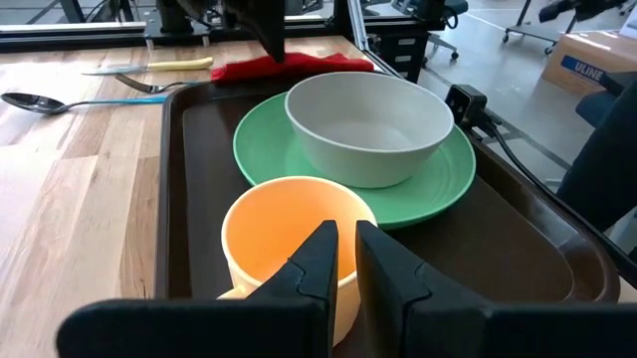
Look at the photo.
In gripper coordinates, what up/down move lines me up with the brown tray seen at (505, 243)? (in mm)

100 mm down

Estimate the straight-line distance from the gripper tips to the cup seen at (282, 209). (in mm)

about 113 mm

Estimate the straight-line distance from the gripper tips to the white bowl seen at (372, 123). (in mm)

about 324 mm

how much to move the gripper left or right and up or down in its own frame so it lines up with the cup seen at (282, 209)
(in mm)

36 mm left, then 36 mm down

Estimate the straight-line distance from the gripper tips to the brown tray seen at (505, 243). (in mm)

about 250 mm

